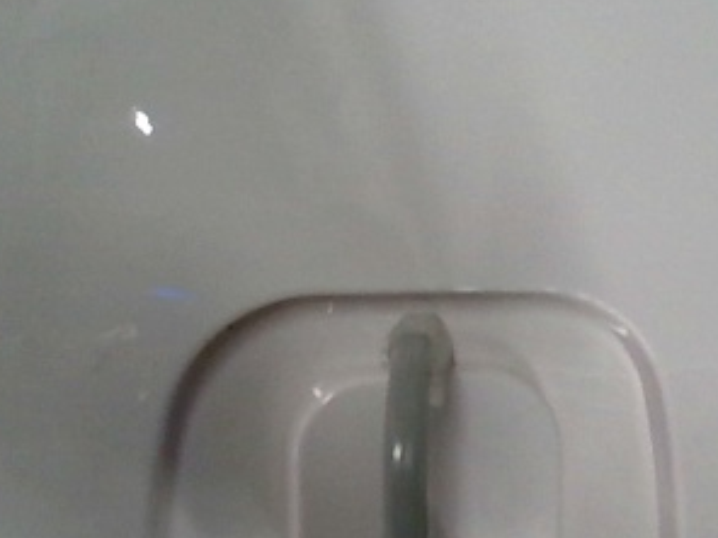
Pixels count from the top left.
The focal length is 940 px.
A string stretched from point <685, 292> to the handle near <413, 471> would measure 5.8 cm.
From where the picture was taken, the handle near <413, 471> is about 15.0 cm away.
Point <711, 102> is at a depth of 16.0 cm.
The distance between the lens and point <602, 127> is 16.1 cm.
The distance between the camera and point <554, 187> comes out to 16.1 cm.
Measured from the camera, point <685, 292> is 16.1 cm away.
The depth of point <311, 304> is 16.3 cm.
In this image, the depth of point <69, 449> is roughly 16.3 cm.
